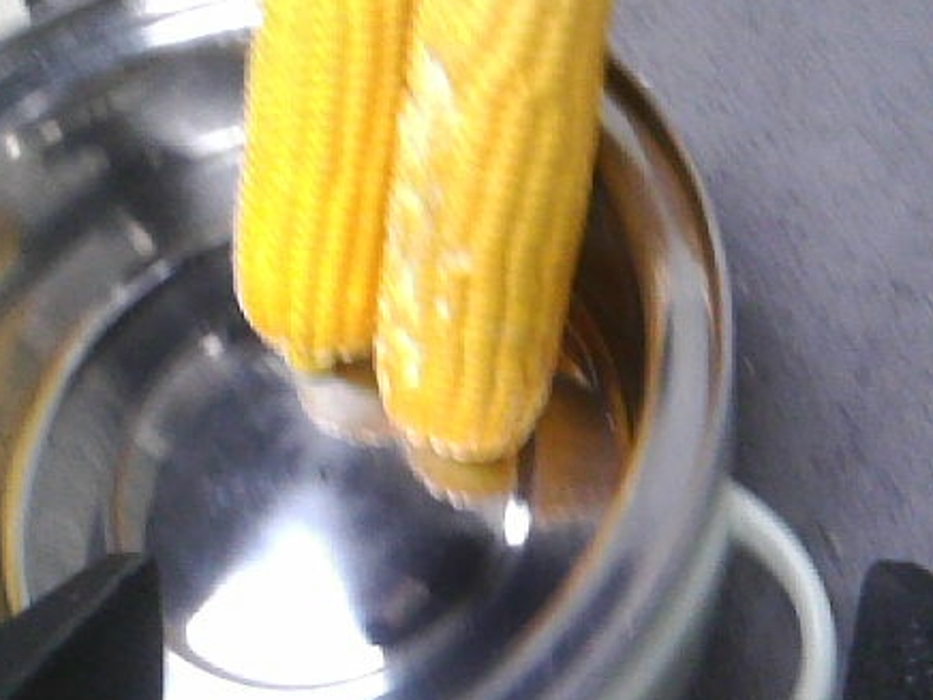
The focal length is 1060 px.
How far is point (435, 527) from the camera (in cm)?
33.2
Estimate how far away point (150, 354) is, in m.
0.346
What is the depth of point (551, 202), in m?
0.254
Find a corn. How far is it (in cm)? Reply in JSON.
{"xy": [326, 78], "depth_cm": 26.2}
